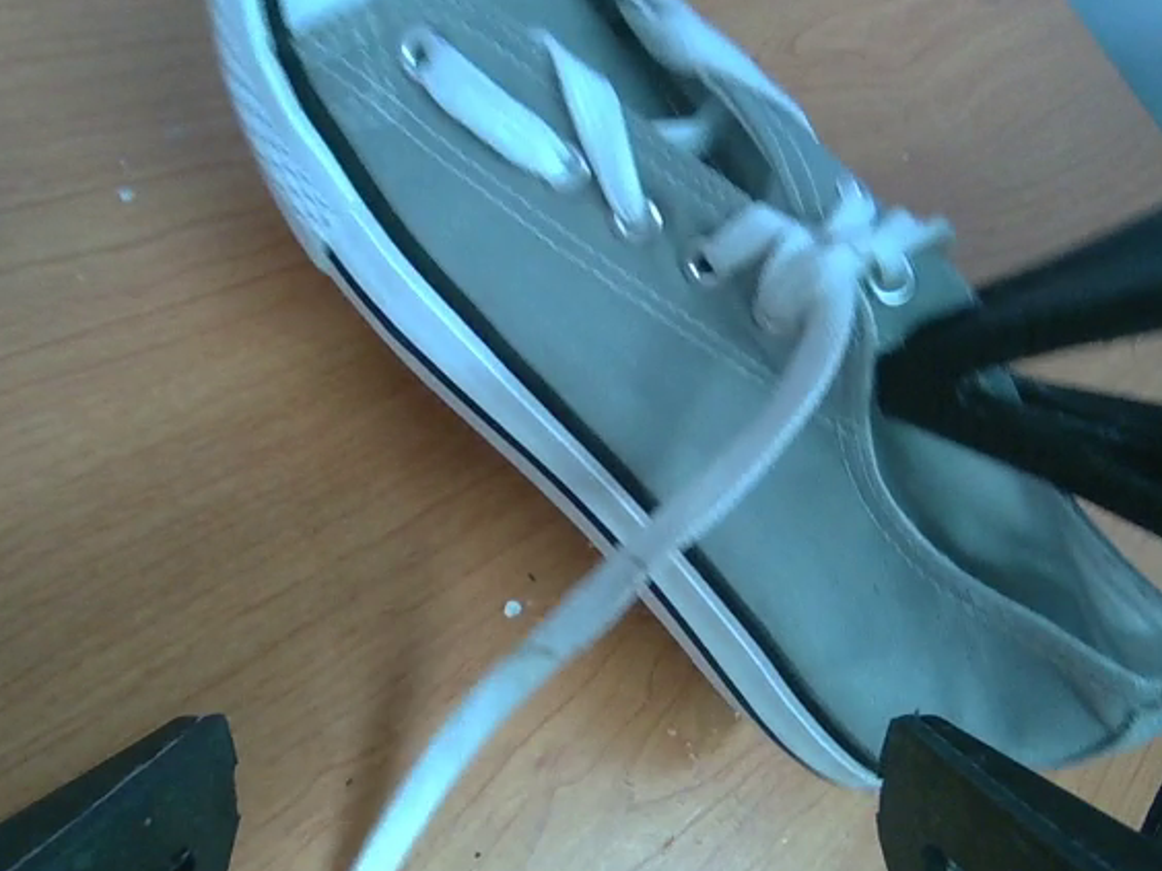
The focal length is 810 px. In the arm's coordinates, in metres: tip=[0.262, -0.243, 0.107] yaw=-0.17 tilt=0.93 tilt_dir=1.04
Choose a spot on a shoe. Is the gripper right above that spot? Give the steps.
Shoe: at (571, 204)
Spot straight below the gripper: (366, 795)
Error right in the picture ≈ 0.009 m
Error up in the picture ≈ 0.100 m
Picture right, in the arm's axes = (cos(yaw), sin(yaw)) = (cos(-0.17), sin(-0.17)) = (0.986, -0.169)
Picture up, in the arm's axes = (-sin(yaw), cos(yaw)) = (0.169, 0.986)
Move = error right × picture right + error up × picture up = 0.009 × (0.986, -0.169) + 0.100 × (0.169, 0.986) = (0.026, 0.097) m
New position = tip + move = (0.262, -0.243) + (0.026, 0.097) = (0.288, -0.146) m
Distance to move = √(0.026² + 0.097²) = 0.100 m
Lined up (within 0.02 m)? 0.100 ≥ 0.02, so no
